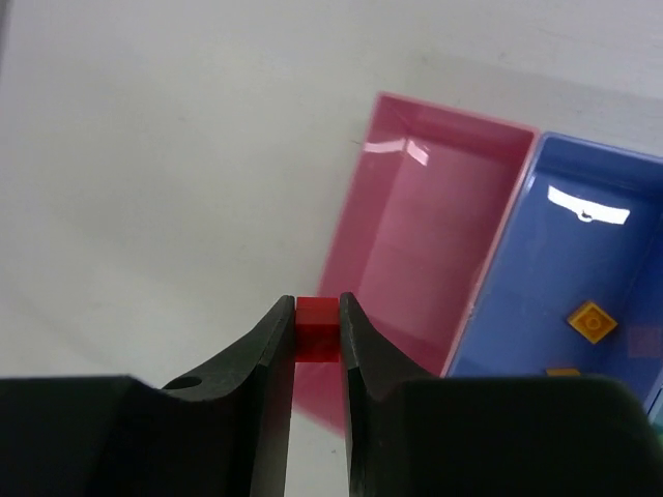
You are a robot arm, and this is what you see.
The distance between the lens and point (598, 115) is 221 mm.
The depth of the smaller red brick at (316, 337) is 127 mm.
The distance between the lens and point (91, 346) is 386 mm.
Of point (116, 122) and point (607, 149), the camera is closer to point (607, 149).
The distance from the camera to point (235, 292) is 319 mm.
